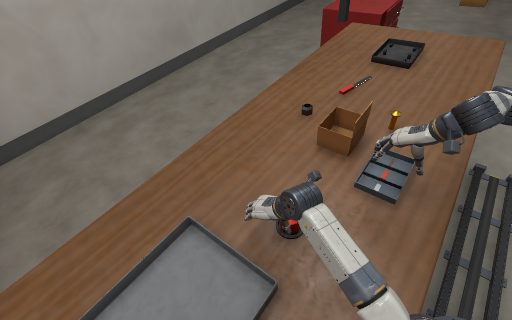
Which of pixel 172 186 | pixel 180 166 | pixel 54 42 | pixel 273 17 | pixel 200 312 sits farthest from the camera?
pixel 273 17

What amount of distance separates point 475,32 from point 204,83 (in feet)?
13.279

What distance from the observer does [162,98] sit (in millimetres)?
3364

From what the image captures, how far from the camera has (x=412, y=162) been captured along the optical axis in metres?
0.968

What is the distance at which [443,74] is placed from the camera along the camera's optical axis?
139.6 centimetres

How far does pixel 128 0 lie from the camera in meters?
3.055

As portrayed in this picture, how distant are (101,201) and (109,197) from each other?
68 millimetres

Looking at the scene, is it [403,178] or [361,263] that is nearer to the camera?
[361,263]

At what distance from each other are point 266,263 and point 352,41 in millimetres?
1679

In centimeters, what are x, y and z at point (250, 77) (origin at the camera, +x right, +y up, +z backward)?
(-7.5, 112.6, -353.1)

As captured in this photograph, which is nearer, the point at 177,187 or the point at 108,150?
the point at 177,187

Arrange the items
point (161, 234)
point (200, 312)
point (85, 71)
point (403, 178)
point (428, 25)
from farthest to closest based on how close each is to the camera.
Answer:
point (428, 25) > point (85, 71) > point (403, 178) > point (161, 234) > point (200, 312)

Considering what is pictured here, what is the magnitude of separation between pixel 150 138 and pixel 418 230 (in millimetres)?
2611

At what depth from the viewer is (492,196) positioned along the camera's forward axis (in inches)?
72.66

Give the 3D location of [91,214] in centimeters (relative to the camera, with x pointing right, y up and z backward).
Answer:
(-135.2, -44.8, -212.7)

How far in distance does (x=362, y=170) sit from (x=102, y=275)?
0.922 metres

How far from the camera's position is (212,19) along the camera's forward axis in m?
4.095

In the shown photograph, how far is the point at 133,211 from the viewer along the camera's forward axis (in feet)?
3.110

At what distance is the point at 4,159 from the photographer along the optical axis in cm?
270.3

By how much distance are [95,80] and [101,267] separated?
300.3 cm

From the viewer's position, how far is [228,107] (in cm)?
305.7

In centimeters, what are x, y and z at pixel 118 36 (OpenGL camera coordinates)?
(-165.6, 148.8, -311.8)

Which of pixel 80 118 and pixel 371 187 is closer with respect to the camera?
pixel 371 187
